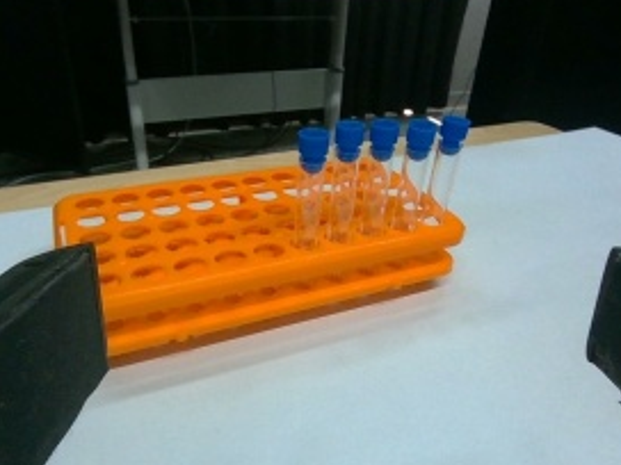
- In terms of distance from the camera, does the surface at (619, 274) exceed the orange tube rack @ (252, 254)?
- No
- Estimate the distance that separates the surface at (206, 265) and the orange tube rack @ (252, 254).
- 0.027 m
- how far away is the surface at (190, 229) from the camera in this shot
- 0.298 m
